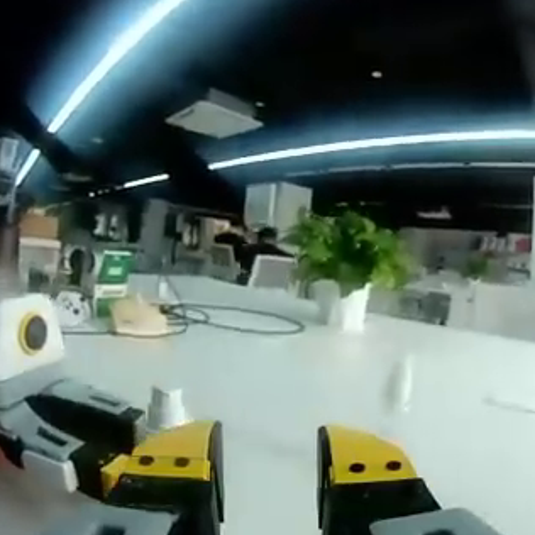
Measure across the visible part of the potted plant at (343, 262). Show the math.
Actual size ~ 25.2 cm
Edges: (299, 223), (369, 286)
Size in pixels = sqrt((369 - 299)**2 + (286 - 223)**2) = 94 px
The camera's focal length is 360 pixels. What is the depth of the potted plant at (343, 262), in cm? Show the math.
Distance = focal length * actual size / size in pixels = 360 * 25.2 / 94 = 96.5 cm
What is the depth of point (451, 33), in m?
2.097
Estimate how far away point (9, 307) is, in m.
0.165
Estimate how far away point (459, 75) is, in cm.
253.6
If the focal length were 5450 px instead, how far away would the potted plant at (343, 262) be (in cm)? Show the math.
Distance = focal length * actual size / size in pixels = 5450 * 25.2 / 94 = 1461.1 cm
